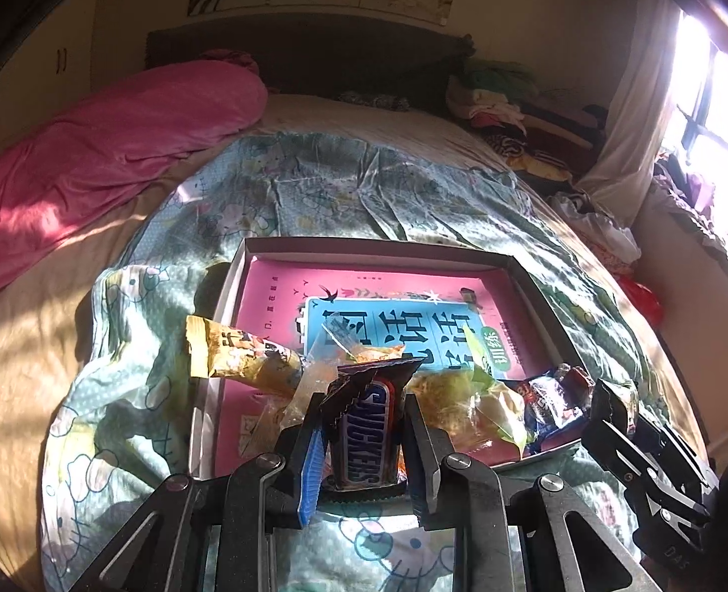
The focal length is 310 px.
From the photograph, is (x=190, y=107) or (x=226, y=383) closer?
(x=226, y=383)

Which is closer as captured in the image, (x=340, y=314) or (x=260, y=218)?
(x=340, y=314)

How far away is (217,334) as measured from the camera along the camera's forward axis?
150 mm

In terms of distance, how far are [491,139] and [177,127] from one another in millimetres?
1391

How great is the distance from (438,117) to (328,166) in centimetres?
130.6

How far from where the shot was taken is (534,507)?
5.5 cm

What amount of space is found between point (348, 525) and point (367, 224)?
0.340m

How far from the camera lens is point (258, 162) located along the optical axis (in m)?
0.513

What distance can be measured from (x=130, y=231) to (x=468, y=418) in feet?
1.477

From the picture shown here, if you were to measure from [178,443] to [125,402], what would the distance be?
5.1cm

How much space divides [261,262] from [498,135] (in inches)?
59.36

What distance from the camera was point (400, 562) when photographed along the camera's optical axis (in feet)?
0.367

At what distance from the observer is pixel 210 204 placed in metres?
0.390

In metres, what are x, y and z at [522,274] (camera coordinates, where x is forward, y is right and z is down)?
(0.317, 0.179, -0.027)

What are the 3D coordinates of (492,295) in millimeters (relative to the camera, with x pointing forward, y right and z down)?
(313, 138, -2)

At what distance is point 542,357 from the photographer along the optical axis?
25.6cm

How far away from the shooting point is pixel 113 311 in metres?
0.210

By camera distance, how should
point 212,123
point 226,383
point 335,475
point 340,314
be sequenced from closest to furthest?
point 335,475 < point 226,383 < point 340,314 < point 212,123

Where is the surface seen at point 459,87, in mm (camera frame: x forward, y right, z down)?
(1430, 542, -1229)

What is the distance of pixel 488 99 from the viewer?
4.265ft

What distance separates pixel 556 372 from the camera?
22.4cm

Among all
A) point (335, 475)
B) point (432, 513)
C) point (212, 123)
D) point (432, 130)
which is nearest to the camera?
point (432, 513)
